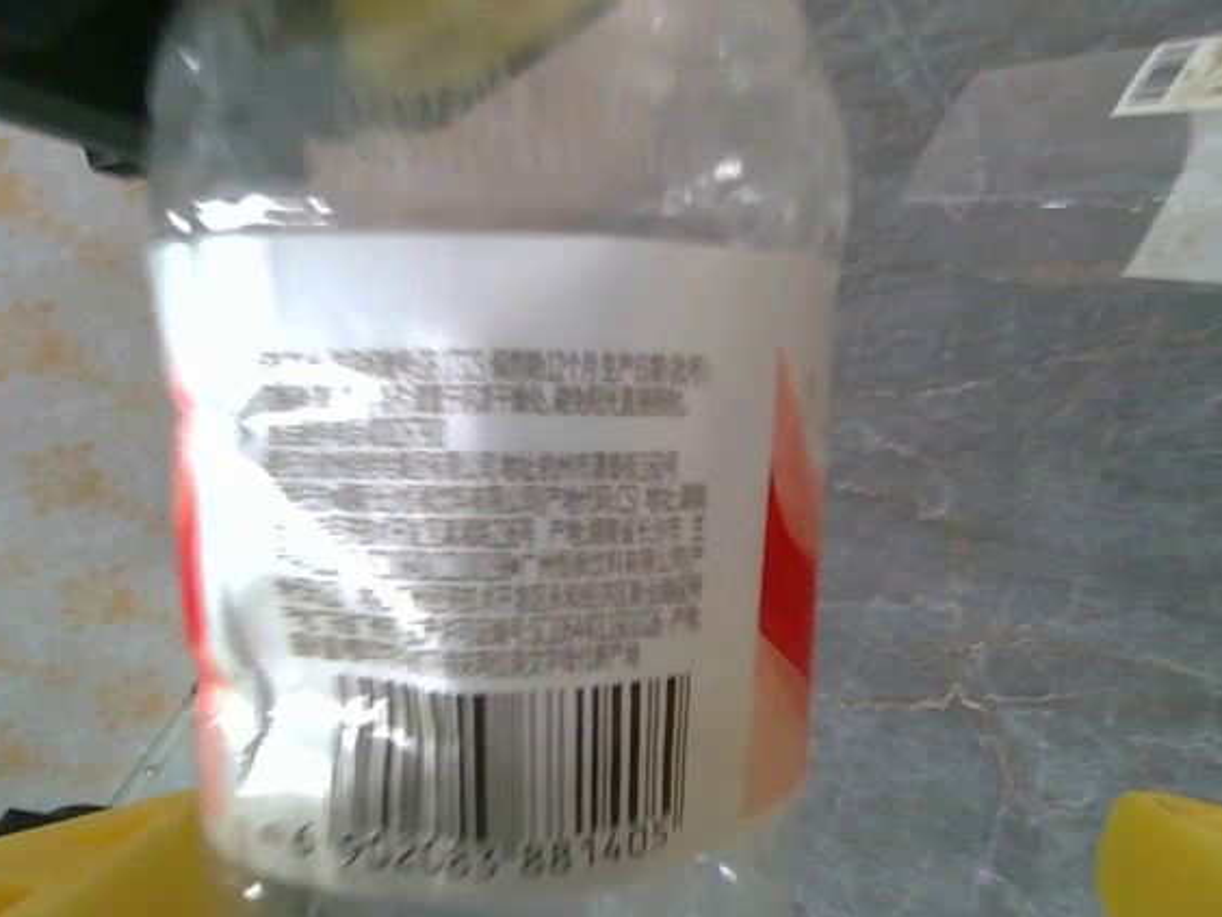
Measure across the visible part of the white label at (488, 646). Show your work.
Physical span: about 4.8 cm
Edges: (485, 897), (495, 238)
Span in the image = sqrt((495 - 485)^2 + (897 - 238)^2) = 659 px
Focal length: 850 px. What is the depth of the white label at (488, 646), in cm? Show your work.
Distance from the camera = focal length * physical span / span in the image = 850 * 4.8 / 659 = 6.2 cm
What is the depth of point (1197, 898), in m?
0.078
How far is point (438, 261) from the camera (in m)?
0.057
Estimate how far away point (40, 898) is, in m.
0.067
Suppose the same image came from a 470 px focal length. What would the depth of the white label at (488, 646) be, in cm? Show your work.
Distance from the camera = focal length * physical span / span in the image = 470 * 4.8 / 659 = 3.4 cm
